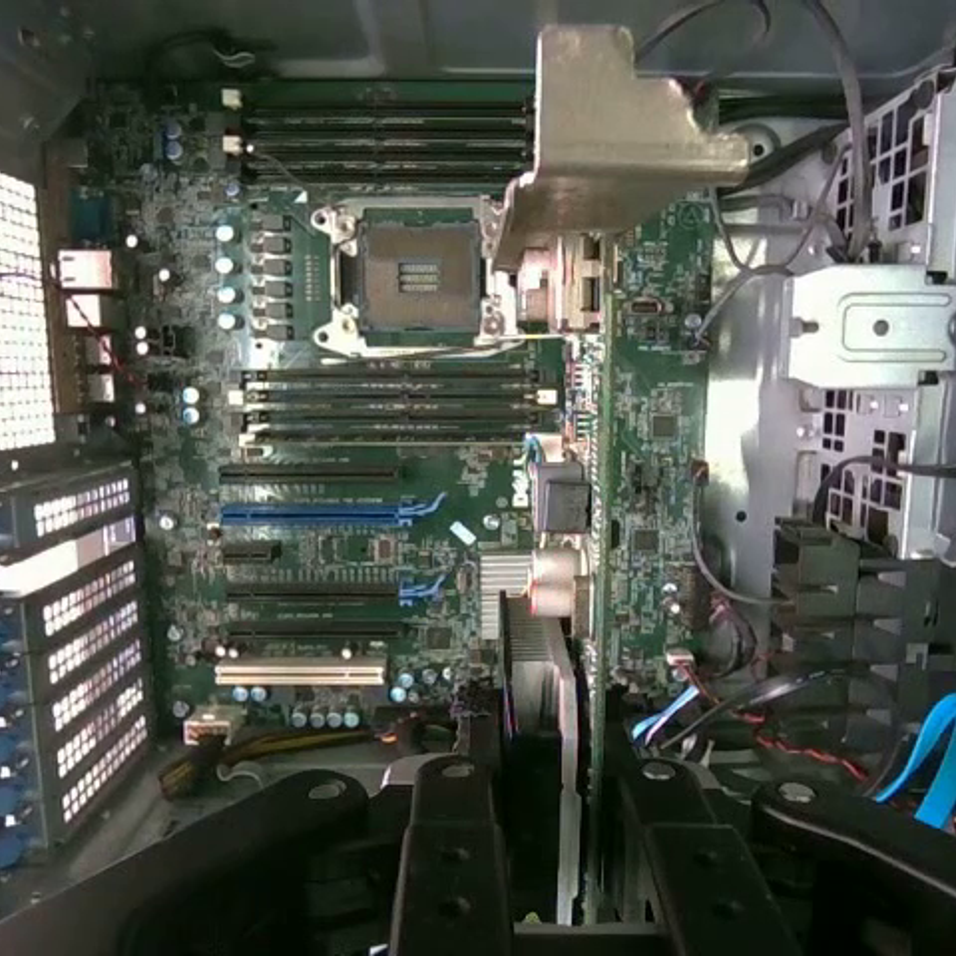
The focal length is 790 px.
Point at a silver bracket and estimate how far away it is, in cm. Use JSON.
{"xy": [867, 327], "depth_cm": 31.0}
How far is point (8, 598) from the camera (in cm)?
29.5
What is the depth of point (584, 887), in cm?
12.0
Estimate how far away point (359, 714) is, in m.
0.414
